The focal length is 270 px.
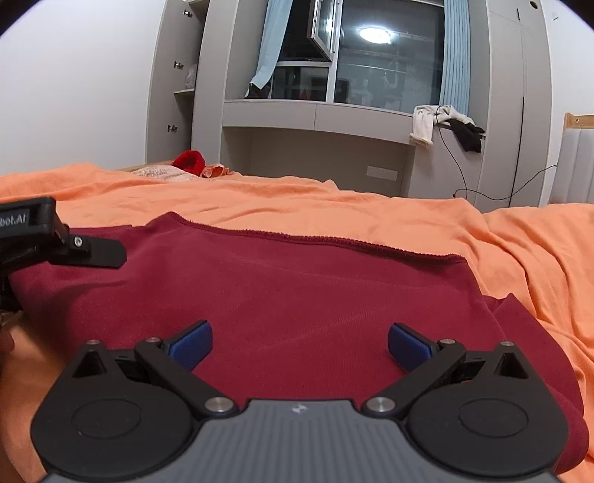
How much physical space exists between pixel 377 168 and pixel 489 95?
44.12 inches

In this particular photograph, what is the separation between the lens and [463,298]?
240mm

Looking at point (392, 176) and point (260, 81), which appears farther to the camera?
point (392, 176)

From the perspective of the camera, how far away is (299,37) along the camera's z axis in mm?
1970

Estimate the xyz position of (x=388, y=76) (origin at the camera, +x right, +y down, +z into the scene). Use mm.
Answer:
(821, -1682, 2070)

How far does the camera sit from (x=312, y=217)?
45.4cm

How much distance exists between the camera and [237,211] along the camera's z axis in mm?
442

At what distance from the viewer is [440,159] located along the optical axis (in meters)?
1.513

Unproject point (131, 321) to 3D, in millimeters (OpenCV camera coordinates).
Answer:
(-121, 46, 167)

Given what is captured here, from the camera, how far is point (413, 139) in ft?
4.930

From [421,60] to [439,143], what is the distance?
1.262 meters

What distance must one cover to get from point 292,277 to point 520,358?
0.598ft

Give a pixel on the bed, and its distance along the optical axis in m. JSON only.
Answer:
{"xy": [520, 242], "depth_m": 0.352}

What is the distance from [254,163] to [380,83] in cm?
140.8

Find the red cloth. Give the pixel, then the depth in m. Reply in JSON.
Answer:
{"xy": [297, 297], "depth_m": 0.205}

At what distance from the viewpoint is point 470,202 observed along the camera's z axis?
1545 mm

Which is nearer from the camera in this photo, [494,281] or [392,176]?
[494,281]

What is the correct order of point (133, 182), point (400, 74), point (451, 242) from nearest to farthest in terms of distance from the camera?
point (451, 242)
point (133, 182)
point (400, 74)

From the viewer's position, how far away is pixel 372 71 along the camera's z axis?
2079 mm
